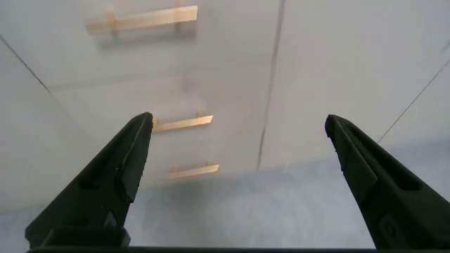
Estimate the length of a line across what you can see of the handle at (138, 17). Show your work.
True size ≈ 16.4 cm
Edges: (87, 24), (197, 11)
Size in the image = √((197 - 87)² + (24 - 11)²) = 111 px
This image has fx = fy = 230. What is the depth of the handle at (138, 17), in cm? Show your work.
Depth = focal length · true size / size in the image = 230 · 16.4 / 111 = 34.0 cm
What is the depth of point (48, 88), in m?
0.411
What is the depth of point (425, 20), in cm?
47.1
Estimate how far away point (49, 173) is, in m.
0.623
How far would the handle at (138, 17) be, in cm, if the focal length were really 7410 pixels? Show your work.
Depth = focal length · true size / size in the image = 7410 · 16.4 / 111 = 1094.8 cm
